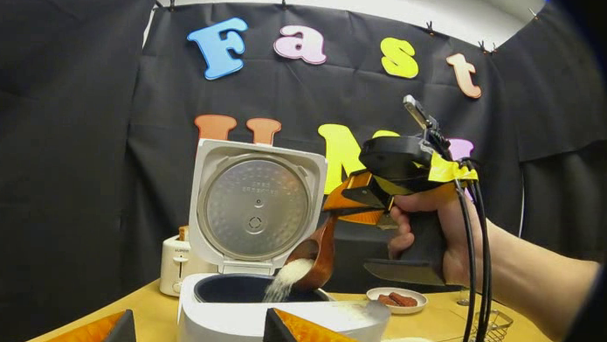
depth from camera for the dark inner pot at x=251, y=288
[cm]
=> 42.4 centimeters
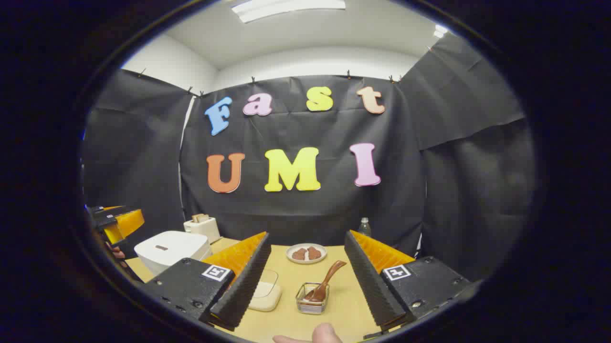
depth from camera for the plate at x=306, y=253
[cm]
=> 69.1 centimeters
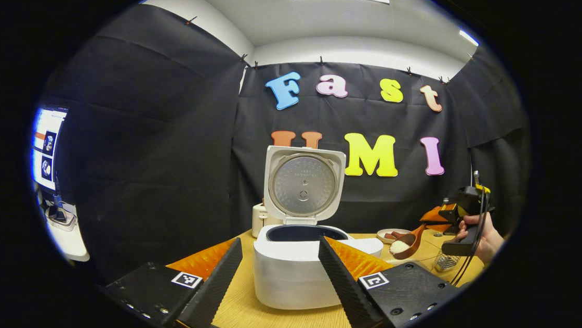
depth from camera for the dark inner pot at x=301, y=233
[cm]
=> 43.0 centimeters
